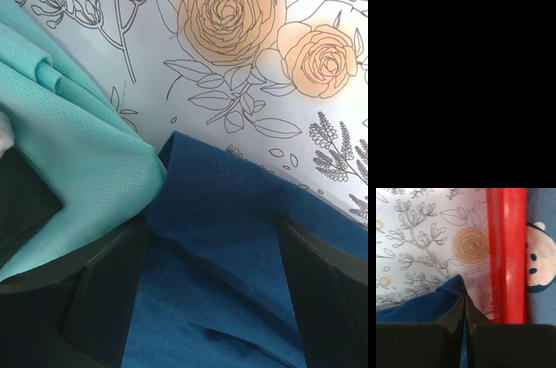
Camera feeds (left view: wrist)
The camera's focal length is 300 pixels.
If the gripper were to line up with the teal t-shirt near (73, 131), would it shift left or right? left
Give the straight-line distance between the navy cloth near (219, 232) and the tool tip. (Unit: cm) 0.6
